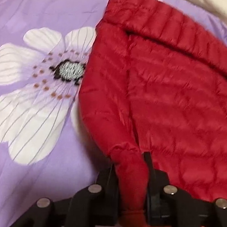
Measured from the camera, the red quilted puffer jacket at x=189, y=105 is 20.4 centimetres away.
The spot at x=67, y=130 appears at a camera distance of 16.2 centimetres.
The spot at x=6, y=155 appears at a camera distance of 13.0 centimetres.
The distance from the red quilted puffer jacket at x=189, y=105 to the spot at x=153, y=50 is 11.4 centimetres.
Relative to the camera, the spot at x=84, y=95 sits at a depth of 15.9 centimetres.
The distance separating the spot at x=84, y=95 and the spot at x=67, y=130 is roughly 3.7 centimetres.
